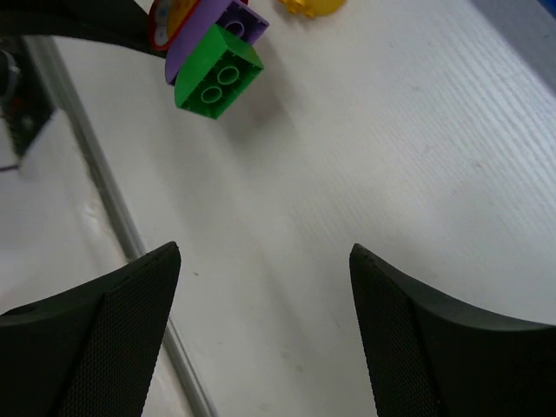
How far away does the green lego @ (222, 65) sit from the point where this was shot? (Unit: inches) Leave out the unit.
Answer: 7.2
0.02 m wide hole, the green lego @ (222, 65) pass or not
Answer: no
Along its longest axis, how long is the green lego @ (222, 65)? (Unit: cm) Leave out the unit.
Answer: 5.0
